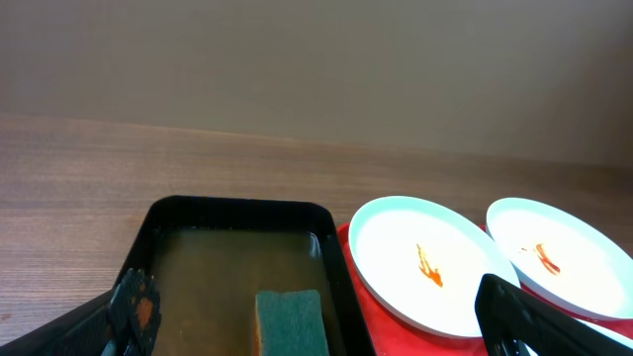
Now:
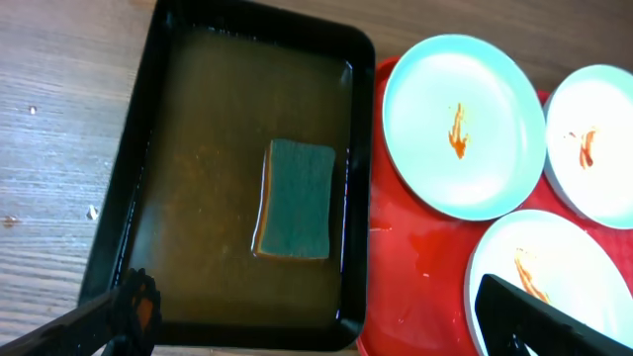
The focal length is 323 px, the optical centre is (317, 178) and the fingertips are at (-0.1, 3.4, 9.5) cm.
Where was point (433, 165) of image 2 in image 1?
[420, 297]
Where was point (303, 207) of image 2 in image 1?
[299, 351]
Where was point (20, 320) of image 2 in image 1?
out of view
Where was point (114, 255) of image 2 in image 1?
out of view
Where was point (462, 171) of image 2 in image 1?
[450, 298]
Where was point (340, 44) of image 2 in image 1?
[302, 218]
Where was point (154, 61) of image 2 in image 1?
[141, 255]
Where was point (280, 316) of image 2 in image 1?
out of view
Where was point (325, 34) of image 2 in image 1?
[289, 212]
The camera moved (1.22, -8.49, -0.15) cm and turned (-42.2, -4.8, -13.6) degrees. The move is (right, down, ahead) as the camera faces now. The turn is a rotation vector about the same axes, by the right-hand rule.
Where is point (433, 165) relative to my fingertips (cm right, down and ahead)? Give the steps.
In image 1: (420, 297)
Lens distortion: small
With the camera's turn undone = (420, 297) rotated by (42.2, 4.8, 13.6) degrees = (448, 76)
Disparity in y = 76 - 165 = -89 px
Pixels from centre = 76 - 178 = -102 px
Depth = (focal length × move down - pixels from centre × move ahead) / disparity = (323 × (-8.49) - (-102) × (-0.15)) / (-89) = (-2742.27 - 15.3) / (-89) = -2757.57 / (-89) = 31.0 cm
Right of the camera = (x - centre x) × depth / focal length = (433 - 317) × 31.0 / 323 = 11.1 cm
Down from the camera = (y - centre y) × depth / focal length = (165 - 178) × 31.0 / 323 = -1.2 cm
From the fingertips = (right, down, depth) - fingertips = (11.1, -1.2, 31.0) - (-0.1, 3.4, 9.5) = (11.2, -4.6, 21.5) cm
If I closed now, would that point be between the fingertips? no
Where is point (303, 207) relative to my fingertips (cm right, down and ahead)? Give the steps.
In image 1: (299, 351)
Lens distortion: small
With the camera's turn undone = (299, 351) rotated by (42.2, 4.8, 13.6) degrees = (319, 94)
Disparity in y = 94 - 207 = -113 px
Pixels from centre = 94 - 178 = -84 px
Depth = (focal length × move down - pixels from centre × move ahead) / disparity = (323 × (-8.49) - (-84) × (-0.15)) / (-113) = (-2742.27 - 12.6) / (-113) = -2754.87 / (-113) = 24.4 cm
Right of the camera = (x - centre x) × depth / focal length = (303 - 317) × 24.4 / 323 = -1.1 cm
Down from the camera = (y - centre y) × depth / focal length = (207 - 178) × 24.4 / 323 = 2.2 cm
From the fingertips = (right, down, depth) - fingertips = (-1.1, 2.2, 24.4) - (-0.1, 3.4, 9.5) = (-1.0, -1.2, 14.9) cm
If I closed now, would that point be between the fingertips? no
